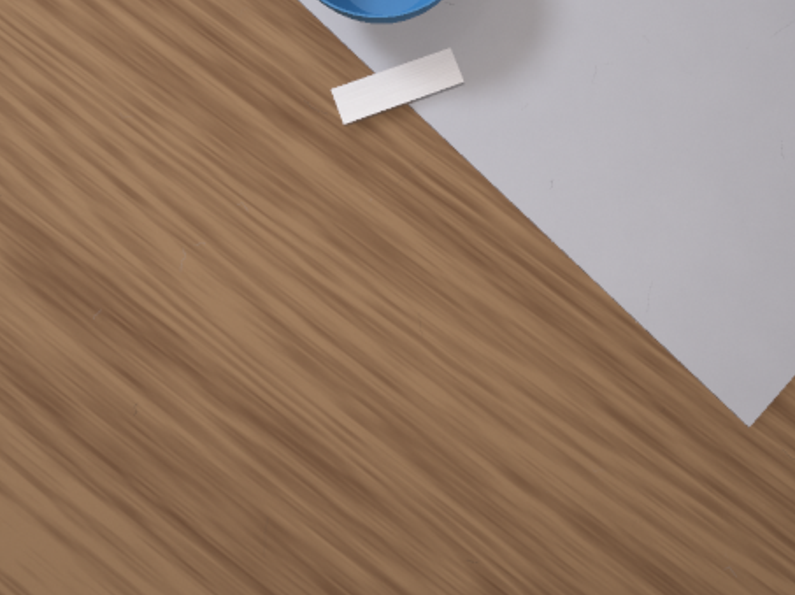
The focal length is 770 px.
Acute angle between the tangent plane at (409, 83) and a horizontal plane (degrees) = 0
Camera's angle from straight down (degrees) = 6
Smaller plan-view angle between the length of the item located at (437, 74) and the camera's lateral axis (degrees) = 20
